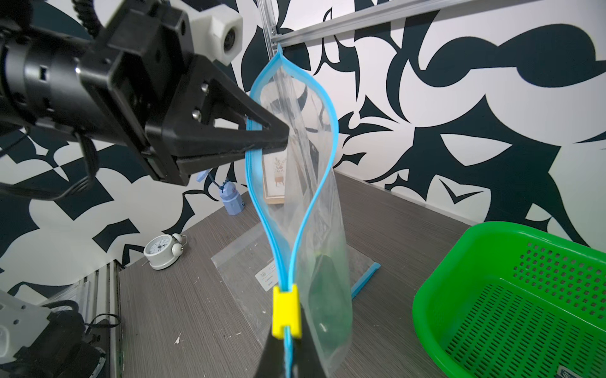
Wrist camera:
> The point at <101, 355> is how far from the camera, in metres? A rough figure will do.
about 0.41 metres
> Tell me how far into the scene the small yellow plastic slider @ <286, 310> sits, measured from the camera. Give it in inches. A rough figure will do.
about 3 inches
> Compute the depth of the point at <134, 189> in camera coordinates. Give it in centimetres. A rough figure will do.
about 64 centimetres
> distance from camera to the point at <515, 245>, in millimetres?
about 329 millimetres
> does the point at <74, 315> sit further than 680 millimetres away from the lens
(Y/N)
N
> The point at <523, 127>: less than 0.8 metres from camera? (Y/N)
Y
